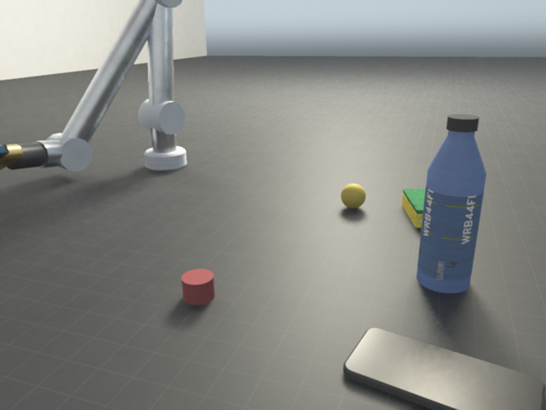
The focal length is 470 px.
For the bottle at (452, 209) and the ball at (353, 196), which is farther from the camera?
the ball
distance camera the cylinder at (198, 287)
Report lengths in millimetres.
about 494mm
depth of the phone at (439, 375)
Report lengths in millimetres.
about 384mm
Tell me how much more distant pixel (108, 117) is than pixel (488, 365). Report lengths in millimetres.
about 1213mm
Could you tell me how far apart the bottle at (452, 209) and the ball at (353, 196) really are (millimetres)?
about 263mm
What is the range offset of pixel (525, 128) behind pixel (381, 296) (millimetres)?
about 830mm
